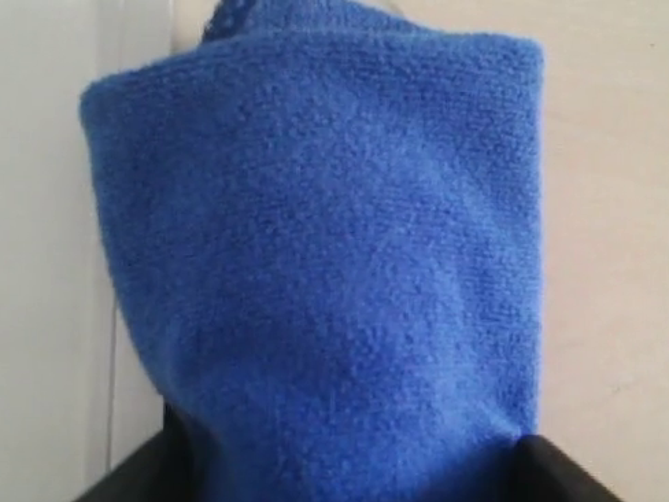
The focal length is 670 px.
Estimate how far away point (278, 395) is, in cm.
9.7
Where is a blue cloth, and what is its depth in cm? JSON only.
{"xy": [321, 233], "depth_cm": 10.6}
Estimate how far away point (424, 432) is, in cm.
10.1
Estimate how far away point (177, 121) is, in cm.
11.2
